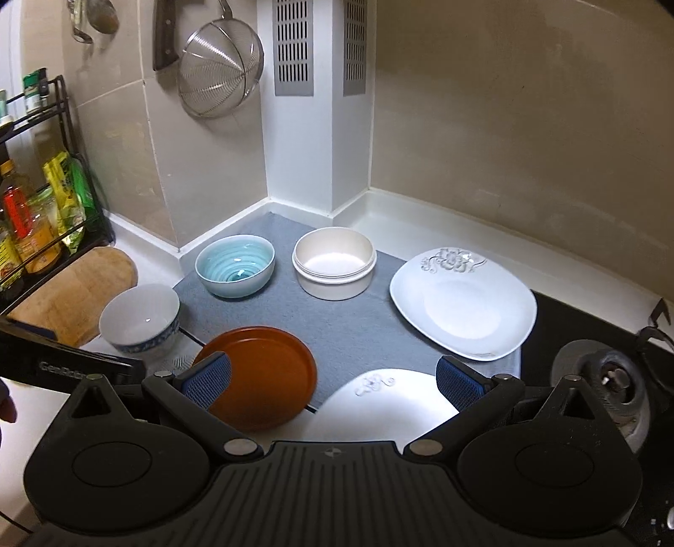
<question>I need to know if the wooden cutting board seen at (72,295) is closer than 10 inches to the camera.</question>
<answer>No.</answer>
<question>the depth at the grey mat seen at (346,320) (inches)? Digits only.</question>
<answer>16.5</answer>
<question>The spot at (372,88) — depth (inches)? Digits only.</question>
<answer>21.1</answer>
